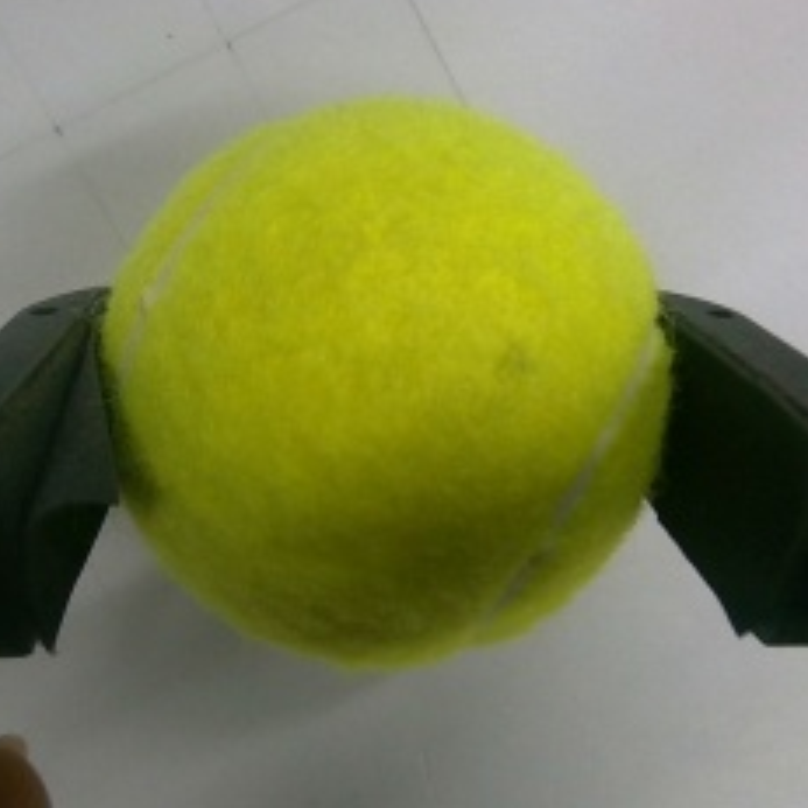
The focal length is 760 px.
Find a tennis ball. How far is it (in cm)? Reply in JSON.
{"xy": [386, 355], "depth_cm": 5.9}
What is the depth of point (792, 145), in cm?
13.7
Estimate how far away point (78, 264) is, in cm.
11.9
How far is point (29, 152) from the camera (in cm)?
11.7
